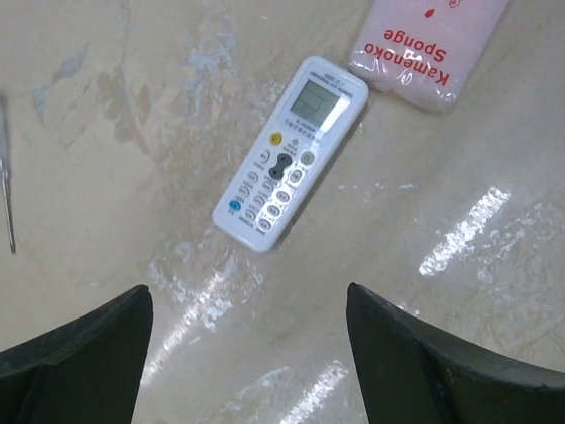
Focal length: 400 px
Viewing this photo upside down, on which side of the pink plastic packet at 418,49 does the remote control appear: right or left?
1: left
2: right
-> 2
Which way should a wrist camera swing, left or right, to re-center its view from the pink plastic packet at 418,49 to the remote control?
1: left
2: right
-> 1
